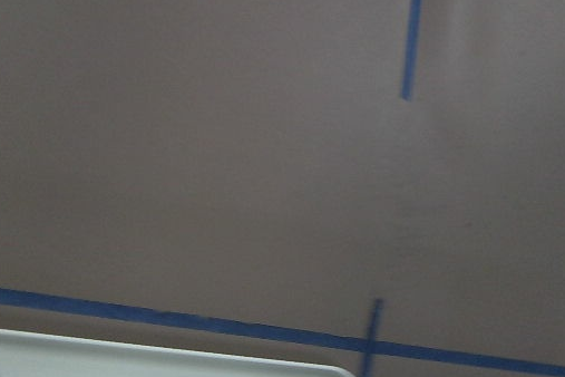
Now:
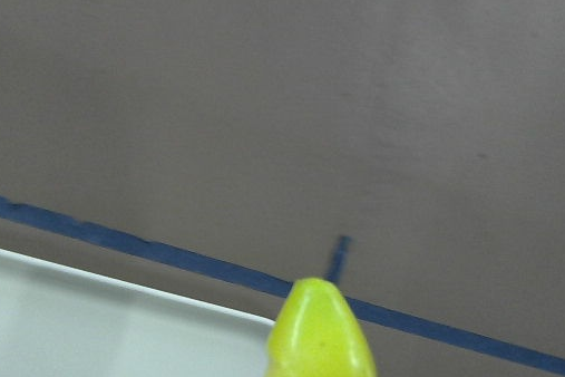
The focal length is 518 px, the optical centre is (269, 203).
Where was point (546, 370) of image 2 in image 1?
out of view
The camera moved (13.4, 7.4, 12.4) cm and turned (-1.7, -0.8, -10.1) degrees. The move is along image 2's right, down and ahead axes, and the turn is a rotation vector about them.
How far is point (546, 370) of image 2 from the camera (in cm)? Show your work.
Same point in image 1: out of view, so can't triangulate
Depth ≈ 33.6 cm
